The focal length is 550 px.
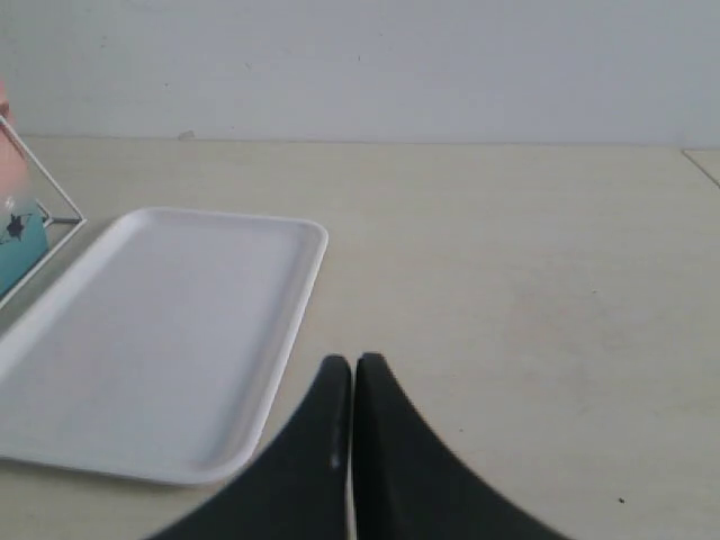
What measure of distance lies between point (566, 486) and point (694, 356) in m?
0.149

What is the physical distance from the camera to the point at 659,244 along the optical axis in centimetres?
48.4

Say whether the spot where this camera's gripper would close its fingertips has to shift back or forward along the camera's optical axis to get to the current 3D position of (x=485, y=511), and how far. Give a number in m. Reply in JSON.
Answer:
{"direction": "back", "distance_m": 0.055}

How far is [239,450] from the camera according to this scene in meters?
0.307

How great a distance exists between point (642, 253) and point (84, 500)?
0.441m

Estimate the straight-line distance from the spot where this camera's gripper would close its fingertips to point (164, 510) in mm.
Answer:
216

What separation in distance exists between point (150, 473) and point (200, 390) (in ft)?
0.192

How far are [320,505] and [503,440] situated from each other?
10.91 inches

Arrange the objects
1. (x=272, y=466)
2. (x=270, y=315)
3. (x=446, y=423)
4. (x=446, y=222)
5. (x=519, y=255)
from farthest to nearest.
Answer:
(x=446, y=222) > (x=519, y=255) > (x=270, y=315) > (x=446, y=423) > (x=272, y=466)

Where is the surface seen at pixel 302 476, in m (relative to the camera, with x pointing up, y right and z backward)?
(-0.030, -0.007, -0.073)

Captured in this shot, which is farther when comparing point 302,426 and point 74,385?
point 74,385

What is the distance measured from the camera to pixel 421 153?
0.651m

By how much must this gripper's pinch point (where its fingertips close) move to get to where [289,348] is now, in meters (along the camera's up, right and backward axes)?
(-0.036, -0.045, -0.251)

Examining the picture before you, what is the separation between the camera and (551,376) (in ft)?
1.171

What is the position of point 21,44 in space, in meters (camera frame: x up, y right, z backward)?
(0.225, -0.374, -0.622)

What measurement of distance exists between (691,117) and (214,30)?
1.797 ft

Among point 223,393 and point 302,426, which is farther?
point 223,393

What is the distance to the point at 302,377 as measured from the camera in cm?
35.5

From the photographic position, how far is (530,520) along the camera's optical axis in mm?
64

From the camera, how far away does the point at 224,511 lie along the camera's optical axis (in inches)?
2.51

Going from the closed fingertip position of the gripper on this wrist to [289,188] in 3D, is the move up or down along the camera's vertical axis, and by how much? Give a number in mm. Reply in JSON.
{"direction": "up", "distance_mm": 93}

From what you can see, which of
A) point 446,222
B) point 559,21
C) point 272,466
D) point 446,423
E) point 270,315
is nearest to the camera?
point 272,466

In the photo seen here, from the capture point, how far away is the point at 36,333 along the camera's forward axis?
0.385 meters

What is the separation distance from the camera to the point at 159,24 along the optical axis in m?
0.604

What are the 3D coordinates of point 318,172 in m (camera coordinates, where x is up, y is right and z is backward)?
(0.082, -0.043, -0.607)

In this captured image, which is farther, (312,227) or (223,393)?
(312,227)

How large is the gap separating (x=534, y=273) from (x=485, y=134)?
0.267 m
